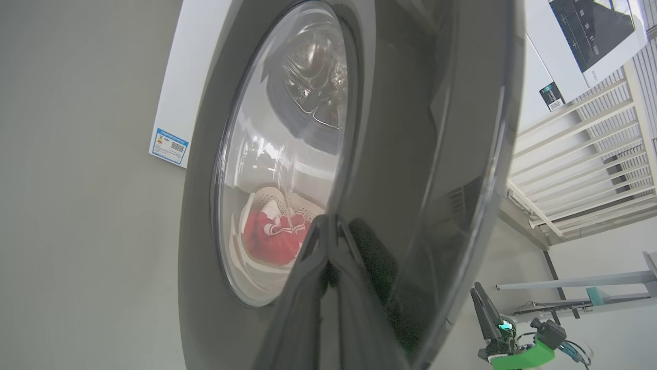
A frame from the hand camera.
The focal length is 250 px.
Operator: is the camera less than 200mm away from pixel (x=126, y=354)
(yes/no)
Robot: No.
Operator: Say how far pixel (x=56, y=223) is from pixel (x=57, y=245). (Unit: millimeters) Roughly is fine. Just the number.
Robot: 47
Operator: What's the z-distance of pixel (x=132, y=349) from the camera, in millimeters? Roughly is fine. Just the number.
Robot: 484
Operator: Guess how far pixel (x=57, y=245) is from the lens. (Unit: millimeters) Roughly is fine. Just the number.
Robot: 465
